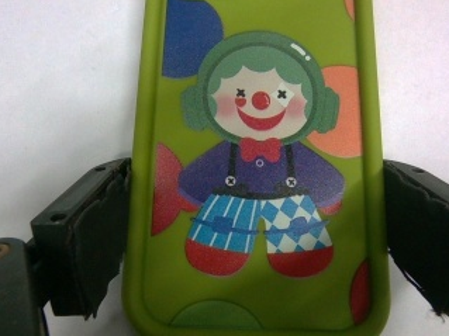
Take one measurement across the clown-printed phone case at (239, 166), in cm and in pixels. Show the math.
True size ≈ 6.9 cm
Endpoints: (133, 166), (380, 166)
Size in the image = 380 - 133 = 247 px
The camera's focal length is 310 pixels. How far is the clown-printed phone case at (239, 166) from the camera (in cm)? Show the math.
Depth = focal length * true size / size in the image = 310 * 6.9 / 247 = 8.7 cm
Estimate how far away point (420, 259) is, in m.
0.07
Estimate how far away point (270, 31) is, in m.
0.09
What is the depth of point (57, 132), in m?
0.10
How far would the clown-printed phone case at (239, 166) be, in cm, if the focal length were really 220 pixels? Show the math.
Depth = focal length * true size / size in the image = 220 * 6.9 / 247 = 6.1 cm
